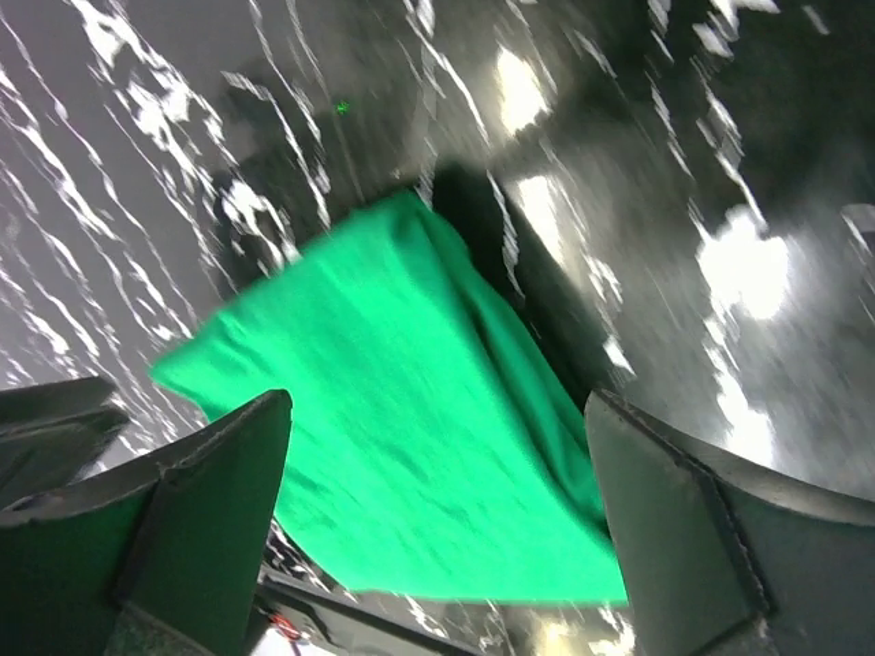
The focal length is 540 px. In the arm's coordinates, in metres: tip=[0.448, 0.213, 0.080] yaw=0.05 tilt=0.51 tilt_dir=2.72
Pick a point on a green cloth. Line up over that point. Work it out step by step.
Green cloth: at (439, 481)
Going straight down, the gripper lands at: (494, 323)
Offset right in the picture ≈ -0.020 m
Offset up in the picture ≈ -0.092 m
Picture right, in the arm's axes = (cos(yaw), sin(yaw)) = (cos(0.05), sin(0.05)) = (0.999, 0.050)
Picture up, in the arm's axes = (-sin(yaw), cos(yaw)) = (-0.050, 0.999)
Move = offset right × picture right + offset up × picture up = -0.020 × (0.999, 0.050) + (-0.092) × (-0.050, 0.999) = (-0.015, -0.093) m
Goal = tip + move = (0.448, 0.213) + (-0.015, -0.093) = (0.433, 0.120) m
Distance to move = √((-0.015)² + (-0.093)²) = 0.094 m
Already lined up (within 0.02 m)? 0.094 ≥ 0.02, so no
